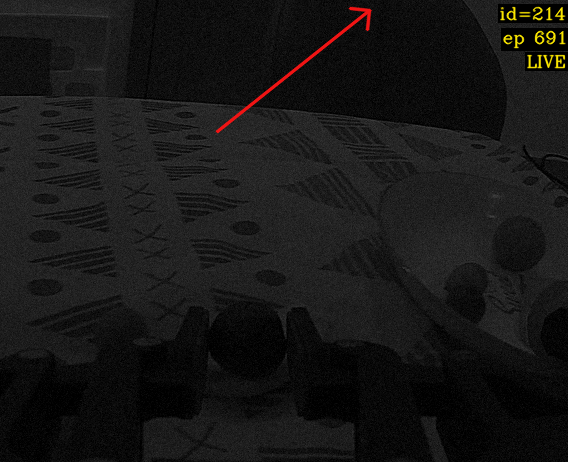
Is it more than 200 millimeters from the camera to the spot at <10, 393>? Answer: No.
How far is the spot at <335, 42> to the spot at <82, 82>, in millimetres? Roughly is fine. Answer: 1103 millimeters.
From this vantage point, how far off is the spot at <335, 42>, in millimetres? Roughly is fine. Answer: 750 millimeters.
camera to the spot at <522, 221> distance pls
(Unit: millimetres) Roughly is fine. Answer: 352 millimeters.
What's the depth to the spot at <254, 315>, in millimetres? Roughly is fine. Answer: 135 millimeters.
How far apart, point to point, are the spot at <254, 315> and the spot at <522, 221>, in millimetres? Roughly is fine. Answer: 284 millimeters.
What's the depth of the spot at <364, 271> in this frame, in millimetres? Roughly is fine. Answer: 324 millimeters.
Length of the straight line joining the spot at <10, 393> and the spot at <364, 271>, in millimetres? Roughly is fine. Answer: 267 millimeters.
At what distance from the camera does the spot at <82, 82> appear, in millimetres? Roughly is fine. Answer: 1551 millimeters.
